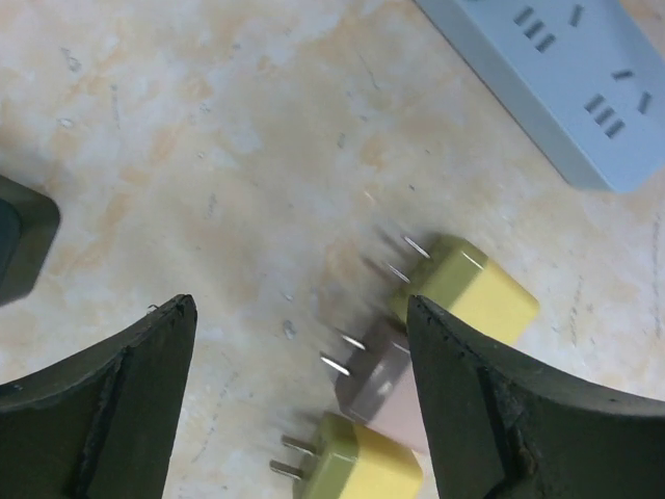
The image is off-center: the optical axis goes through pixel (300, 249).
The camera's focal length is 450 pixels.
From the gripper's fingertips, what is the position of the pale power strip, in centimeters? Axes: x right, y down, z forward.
9.6, -8.9, 1.3
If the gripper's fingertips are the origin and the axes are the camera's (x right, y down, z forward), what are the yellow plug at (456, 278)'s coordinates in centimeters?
6.1, -0.8, 2.7
